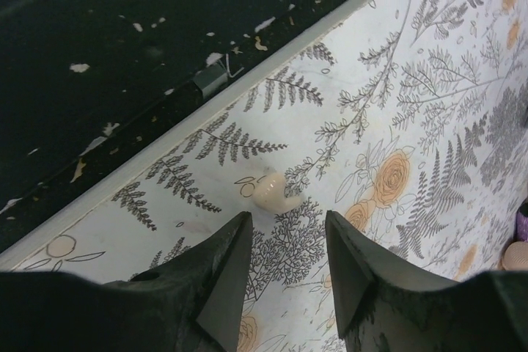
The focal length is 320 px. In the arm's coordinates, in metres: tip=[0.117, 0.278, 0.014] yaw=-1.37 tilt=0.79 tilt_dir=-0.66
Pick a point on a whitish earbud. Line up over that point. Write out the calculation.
Whitish earbud: pixel (276, 194)
Going straight down, the gripper lands at: (271, 207)
Gap right in the picture ≈ 0.003 m
Gap up in the picture ≈ 0.006 m
Picture right, in the arm's axes = (cos(yaw), sin(yaw)) = (cos(-1.37), sin(-1.37)) = (0.199, -0.980)
Picture up, in the arm's axes = (-sin(yaw), cos(yaw)) = (0.980, 0.199)
Move = gap right × picture right + gap up × picture up = 0.003 × (0.199, -0.980) + 0.006 × (0.980, 0.199) = (0.006, -0.002) m
New position = tip + move = (0.117, 0.278) + (0.006, -0.002) = (0.123, 0.276) m
Distance to move = √(0.006² + (-0.002)²) = 0.006 m
Lined up before moving (within 0.02 m)? 0.006 < 0.02, so yes
